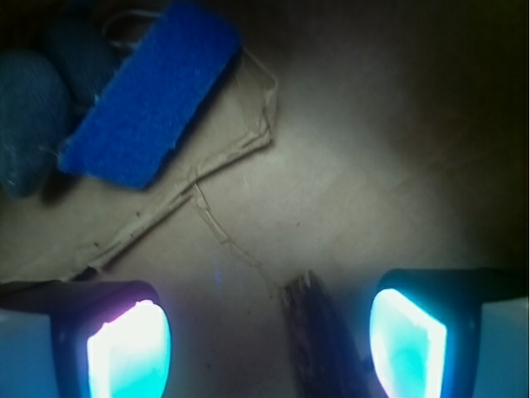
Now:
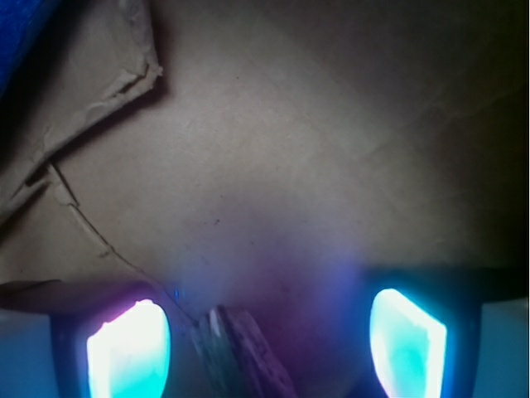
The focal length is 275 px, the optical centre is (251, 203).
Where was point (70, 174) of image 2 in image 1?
[206, 190]
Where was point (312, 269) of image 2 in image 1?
[358, 257]
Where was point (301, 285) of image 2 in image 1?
[350, 267]
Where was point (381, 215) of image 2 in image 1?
[403, 224]
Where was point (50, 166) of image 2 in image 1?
[195, 184]
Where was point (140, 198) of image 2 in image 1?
[250, 207]
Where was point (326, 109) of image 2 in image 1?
[370, 158]
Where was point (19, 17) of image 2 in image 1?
[196, 98]
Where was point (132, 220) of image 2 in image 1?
[244, 220]
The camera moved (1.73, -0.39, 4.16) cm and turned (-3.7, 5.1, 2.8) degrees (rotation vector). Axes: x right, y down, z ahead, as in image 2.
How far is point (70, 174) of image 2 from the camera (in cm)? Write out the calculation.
Match in image 1: (206, 190)
Lens distortion: too large to triangulate
Depth ≈ 6.8 cm
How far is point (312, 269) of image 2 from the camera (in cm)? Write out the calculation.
Match in image 1: (358, 257)
Lens distortion: small
Corrected for the turn = (358, 257) rotated by (3.7, -5.1, -2.8) degrees = (332, 233)
Parallax in y = 233 - 269 = -36 px
Pixels from centre = 233 - 203 = 30 px
Depth = (focal length × move down - pixels from centre × move ahead) / parallax = (275 × (-0.39) - 30 × 4.16) / (-36) = (-107.25 - 124.8) / (-36) = -232.05 / (-36) = 6.4 cm
